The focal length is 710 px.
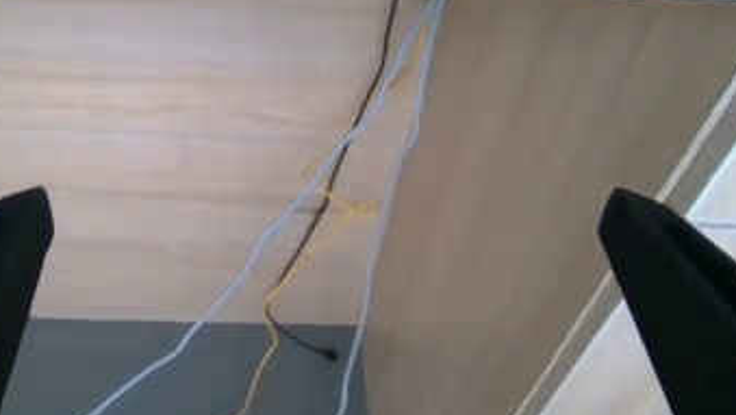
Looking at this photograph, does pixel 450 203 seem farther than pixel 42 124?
No

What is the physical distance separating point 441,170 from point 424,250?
4.37 inches

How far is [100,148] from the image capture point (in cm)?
96.4

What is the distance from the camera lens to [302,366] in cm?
122.3

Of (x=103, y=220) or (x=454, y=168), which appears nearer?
(x=454, y=168)

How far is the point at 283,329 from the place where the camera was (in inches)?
49.90

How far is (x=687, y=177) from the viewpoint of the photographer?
403 mm

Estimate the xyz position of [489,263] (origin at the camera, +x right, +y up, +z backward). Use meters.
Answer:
(0.108, -0.053, -0.681)

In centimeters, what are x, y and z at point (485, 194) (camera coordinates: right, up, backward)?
(10.7, 1.0, -70.5)

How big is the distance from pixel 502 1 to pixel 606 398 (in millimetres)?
351

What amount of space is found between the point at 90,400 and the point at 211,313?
24.2 cm

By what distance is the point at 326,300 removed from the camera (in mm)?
1229

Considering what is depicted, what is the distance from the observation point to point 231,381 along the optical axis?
3.887 feet

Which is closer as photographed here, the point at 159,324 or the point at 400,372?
the point at 400,372

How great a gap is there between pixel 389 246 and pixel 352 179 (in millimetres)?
113

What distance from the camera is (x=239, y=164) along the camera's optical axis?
100.4 centimetres

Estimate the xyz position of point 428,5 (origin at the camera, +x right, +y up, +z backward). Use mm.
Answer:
(64, 217, -827)

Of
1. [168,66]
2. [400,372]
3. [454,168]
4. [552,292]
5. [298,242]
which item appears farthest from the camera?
[298,242]

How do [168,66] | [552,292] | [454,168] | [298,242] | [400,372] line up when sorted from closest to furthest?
[552,292], [454,168], [168,66], [400,372], [298,242]

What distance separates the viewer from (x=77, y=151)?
963 millimetres

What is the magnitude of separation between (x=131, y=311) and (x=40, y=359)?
16.7cm

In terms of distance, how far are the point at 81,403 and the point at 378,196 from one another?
576 millimetres

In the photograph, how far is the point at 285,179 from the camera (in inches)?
40.58
